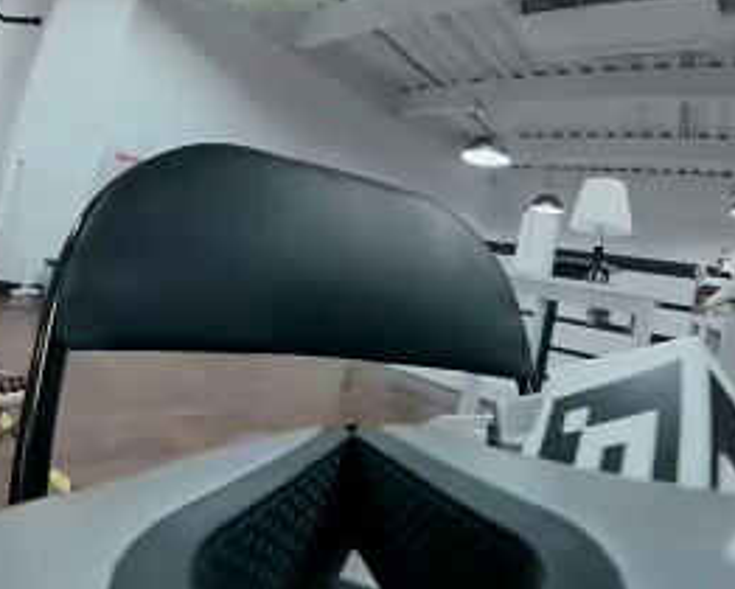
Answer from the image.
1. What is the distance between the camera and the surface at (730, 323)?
Close to 1.8 ft.
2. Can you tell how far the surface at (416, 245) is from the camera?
Close to 1.3 ft.
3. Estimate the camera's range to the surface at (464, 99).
It's roughly 14.1 ft from the lens.
